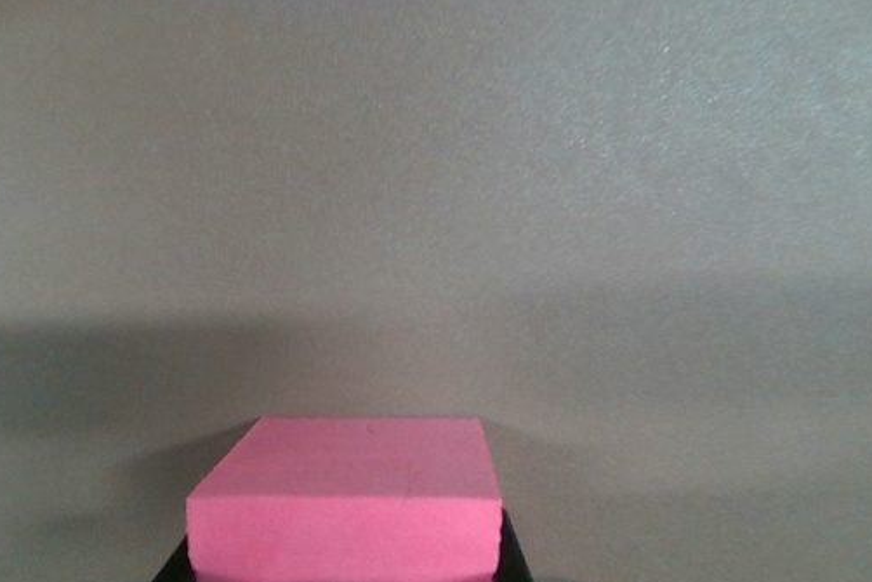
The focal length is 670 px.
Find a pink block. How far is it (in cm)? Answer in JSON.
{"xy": [346, 532], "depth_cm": 12.5}
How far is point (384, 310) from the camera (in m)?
0.181
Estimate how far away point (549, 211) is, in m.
0.178
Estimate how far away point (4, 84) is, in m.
0.178
